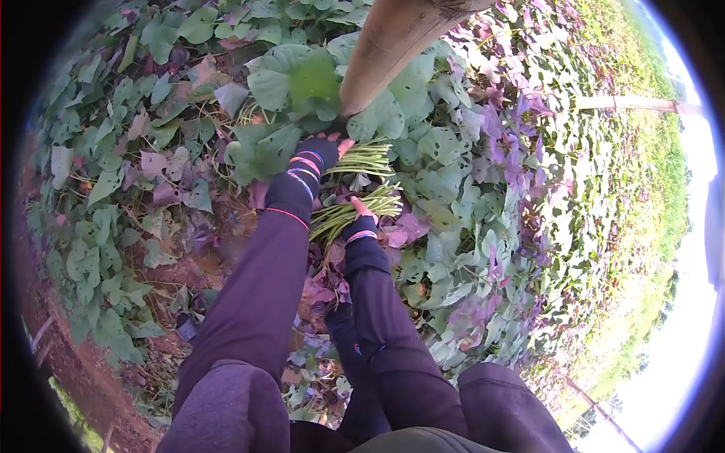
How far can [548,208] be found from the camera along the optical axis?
0.844m

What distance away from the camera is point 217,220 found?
656 mm

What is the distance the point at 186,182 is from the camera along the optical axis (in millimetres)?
522

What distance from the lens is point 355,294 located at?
382 millimetres

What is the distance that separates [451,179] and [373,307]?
1.216 ft

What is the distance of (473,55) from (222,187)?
98.9 cm

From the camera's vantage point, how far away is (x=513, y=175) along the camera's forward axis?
598mm

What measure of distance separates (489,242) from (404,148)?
0.384 meters

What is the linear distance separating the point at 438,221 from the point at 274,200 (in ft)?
1.326

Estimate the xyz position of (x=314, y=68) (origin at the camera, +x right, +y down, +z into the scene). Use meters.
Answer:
(-0.088, -0.267, 0.303)

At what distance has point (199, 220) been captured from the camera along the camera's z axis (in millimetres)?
608

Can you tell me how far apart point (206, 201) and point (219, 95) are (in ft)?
1.034

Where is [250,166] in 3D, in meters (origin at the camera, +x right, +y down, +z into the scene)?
(-0.253, -0.141, 0.442)

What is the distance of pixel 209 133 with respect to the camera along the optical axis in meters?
0.527

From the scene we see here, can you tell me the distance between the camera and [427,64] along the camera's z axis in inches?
14.43

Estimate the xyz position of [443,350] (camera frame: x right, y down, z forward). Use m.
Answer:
(0.226, 0.357, 0.610)

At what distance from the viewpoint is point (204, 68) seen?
1.327 ft

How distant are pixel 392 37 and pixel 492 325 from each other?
3.058ft
